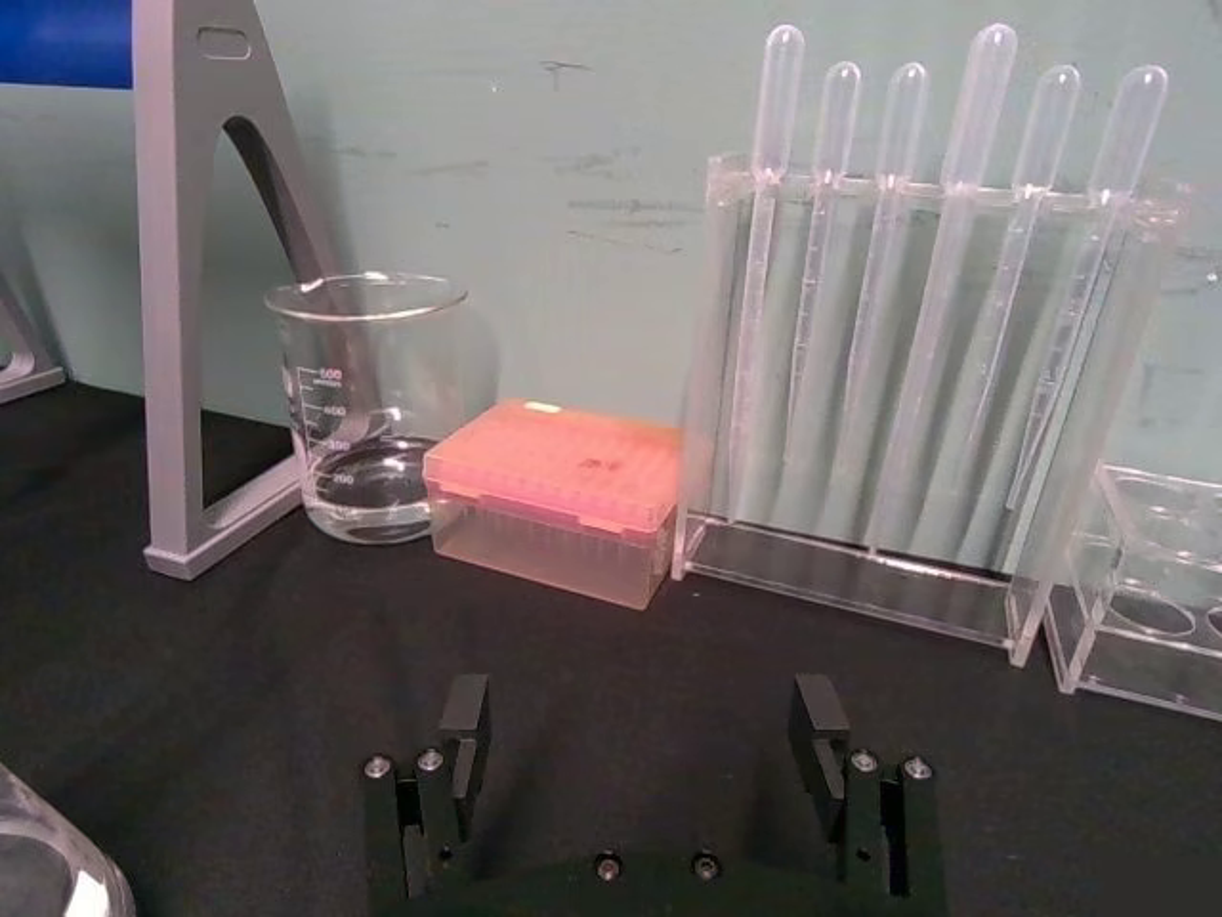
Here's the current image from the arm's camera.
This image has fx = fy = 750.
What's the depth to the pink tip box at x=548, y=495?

13.1in

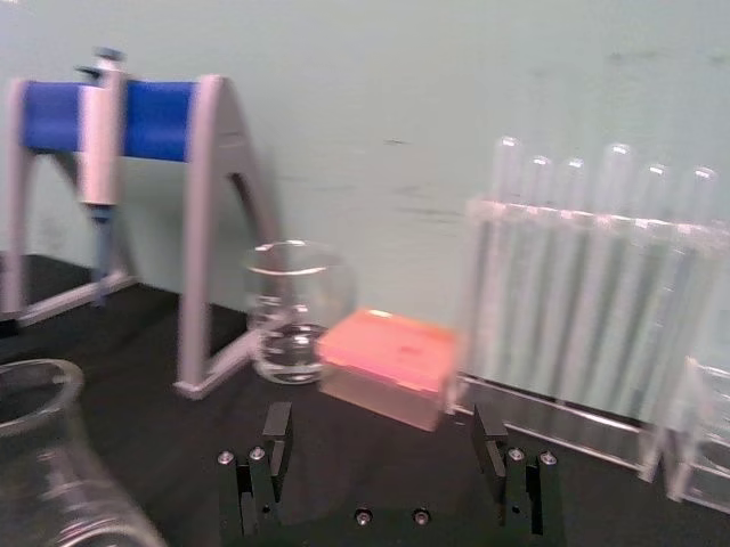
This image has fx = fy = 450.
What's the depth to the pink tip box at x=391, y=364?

14.7in

